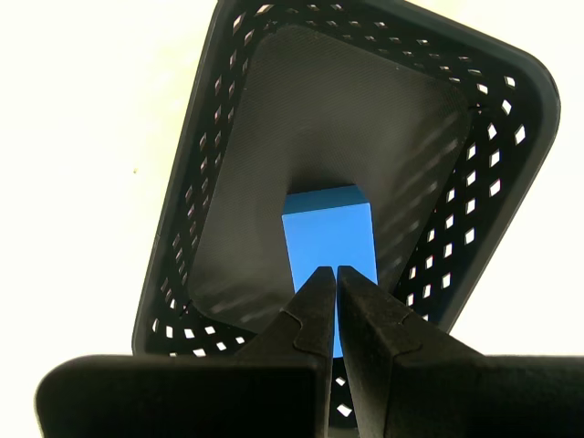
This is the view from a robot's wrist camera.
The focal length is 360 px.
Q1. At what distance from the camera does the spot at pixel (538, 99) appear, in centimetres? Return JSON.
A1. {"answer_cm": 13.4}

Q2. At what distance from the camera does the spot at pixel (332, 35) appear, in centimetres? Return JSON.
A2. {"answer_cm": 17.7}

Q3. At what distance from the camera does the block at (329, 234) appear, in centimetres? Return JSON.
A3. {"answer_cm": 16.2}

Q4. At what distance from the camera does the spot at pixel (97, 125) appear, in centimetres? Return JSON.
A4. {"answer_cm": 19.4}

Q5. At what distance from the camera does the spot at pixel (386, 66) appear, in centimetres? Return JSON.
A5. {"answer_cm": 18.4}

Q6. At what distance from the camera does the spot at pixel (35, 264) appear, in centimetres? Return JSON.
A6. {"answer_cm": 21.4}

